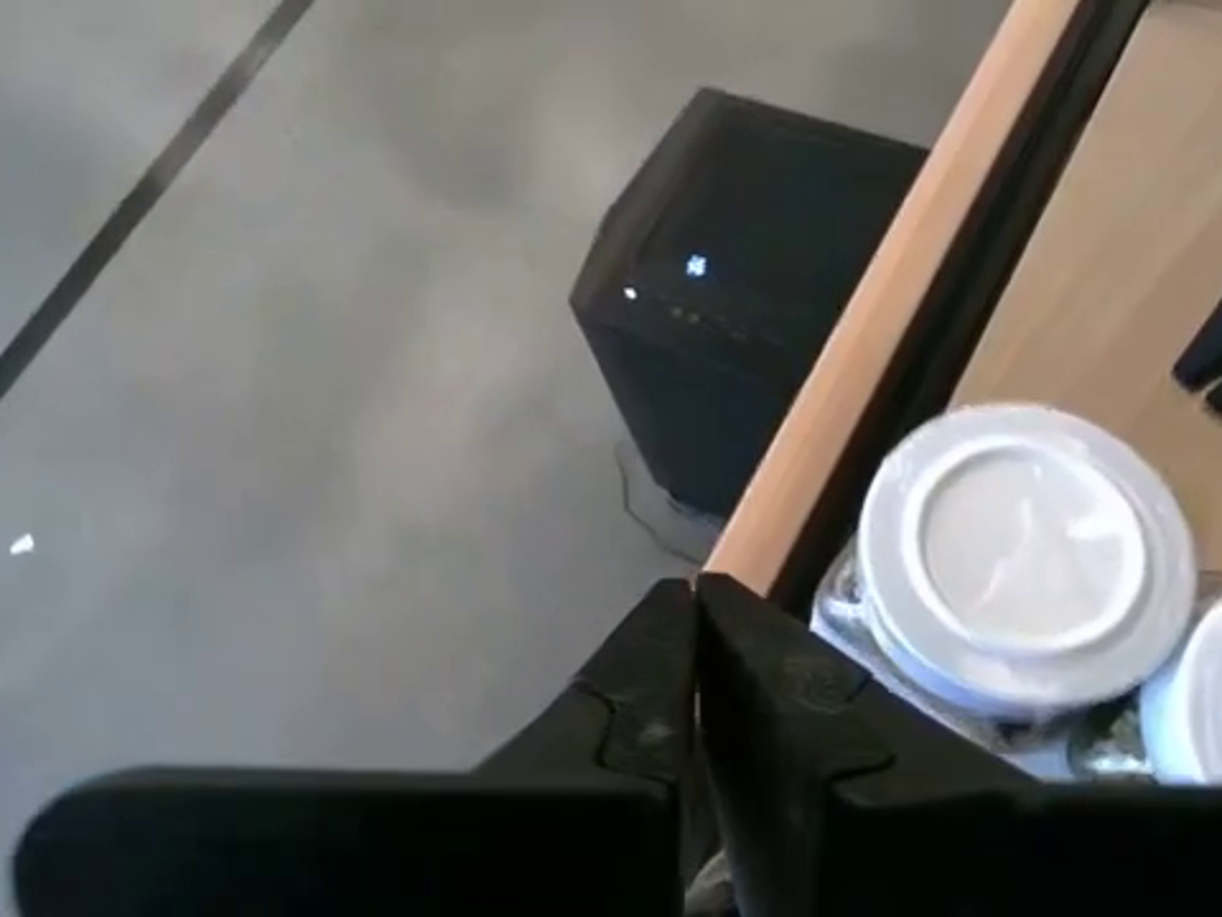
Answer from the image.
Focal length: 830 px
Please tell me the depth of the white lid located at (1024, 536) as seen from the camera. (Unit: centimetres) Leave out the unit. 11.4
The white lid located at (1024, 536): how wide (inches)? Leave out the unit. 1.7
